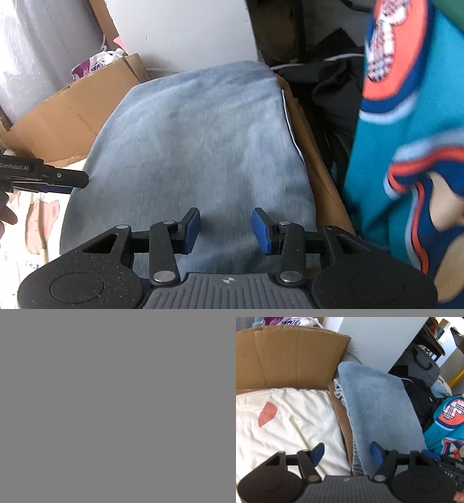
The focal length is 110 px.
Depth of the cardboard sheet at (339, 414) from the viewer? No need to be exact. about 0.24 metres
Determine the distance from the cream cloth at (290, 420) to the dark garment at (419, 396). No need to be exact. about 0.55 metres
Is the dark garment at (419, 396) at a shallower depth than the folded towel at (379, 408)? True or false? false
